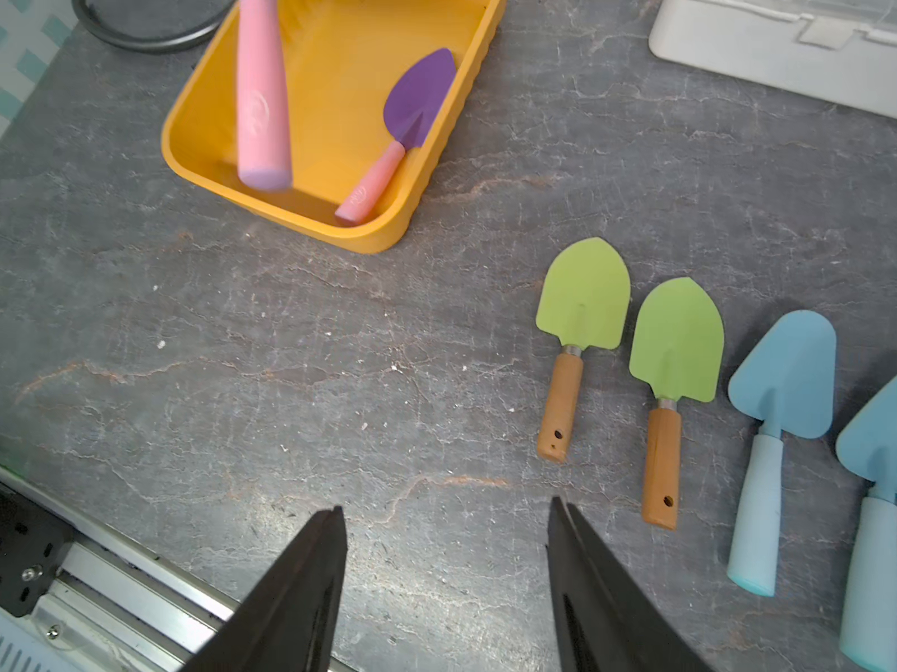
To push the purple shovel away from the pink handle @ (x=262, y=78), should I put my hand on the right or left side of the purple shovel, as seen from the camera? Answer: Left
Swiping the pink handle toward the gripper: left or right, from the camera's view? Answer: Right
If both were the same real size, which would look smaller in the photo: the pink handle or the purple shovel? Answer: The purple shovel
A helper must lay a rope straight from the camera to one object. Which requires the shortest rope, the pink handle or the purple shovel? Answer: The pink handle
